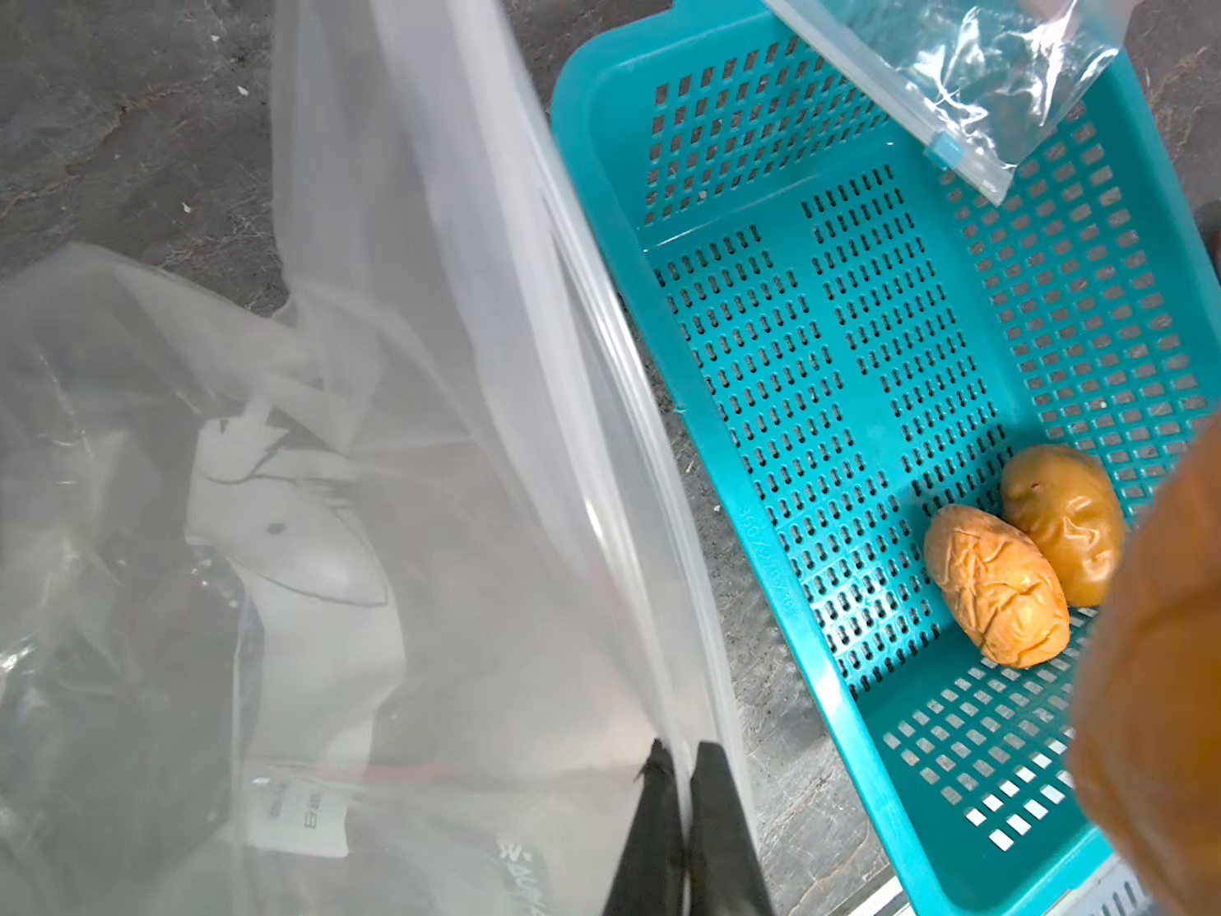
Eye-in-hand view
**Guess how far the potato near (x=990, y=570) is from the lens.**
28.5 cm

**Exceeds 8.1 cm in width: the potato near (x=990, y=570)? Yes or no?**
no

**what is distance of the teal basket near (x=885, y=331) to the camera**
33.2 cm

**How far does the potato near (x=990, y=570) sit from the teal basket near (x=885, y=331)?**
14.0 cm

